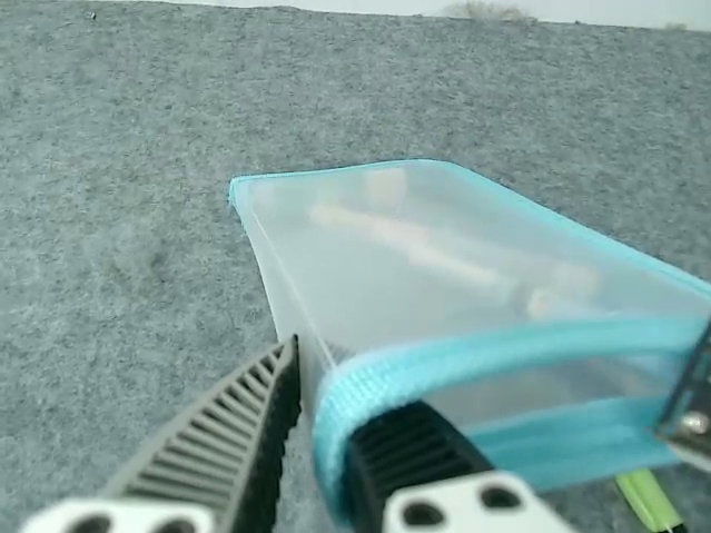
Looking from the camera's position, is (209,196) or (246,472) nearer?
(246,472)

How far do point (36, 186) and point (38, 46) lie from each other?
145 millimetres

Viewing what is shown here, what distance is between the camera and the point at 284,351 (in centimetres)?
12.6

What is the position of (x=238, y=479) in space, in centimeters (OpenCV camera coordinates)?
(-1.9, 3.5, 8.2)

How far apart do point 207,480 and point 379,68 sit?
1.090 feet

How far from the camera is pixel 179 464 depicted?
85 mm

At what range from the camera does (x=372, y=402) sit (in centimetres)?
9.4

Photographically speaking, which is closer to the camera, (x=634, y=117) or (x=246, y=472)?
(x=246, y=472)

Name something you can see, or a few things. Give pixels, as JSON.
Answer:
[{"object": "pouch", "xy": [445, 277]}]

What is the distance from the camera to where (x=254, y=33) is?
1.245ft

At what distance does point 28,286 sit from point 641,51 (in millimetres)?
434

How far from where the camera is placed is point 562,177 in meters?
0.305

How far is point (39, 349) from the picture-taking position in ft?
0.769

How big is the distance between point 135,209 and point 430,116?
0.632 feet

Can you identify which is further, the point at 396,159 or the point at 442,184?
the point at 396,159

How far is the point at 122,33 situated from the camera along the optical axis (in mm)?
376

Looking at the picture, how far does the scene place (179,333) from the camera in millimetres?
241

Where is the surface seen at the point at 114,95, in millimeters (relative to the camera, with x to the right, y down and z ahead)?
(-161, -115, 337)
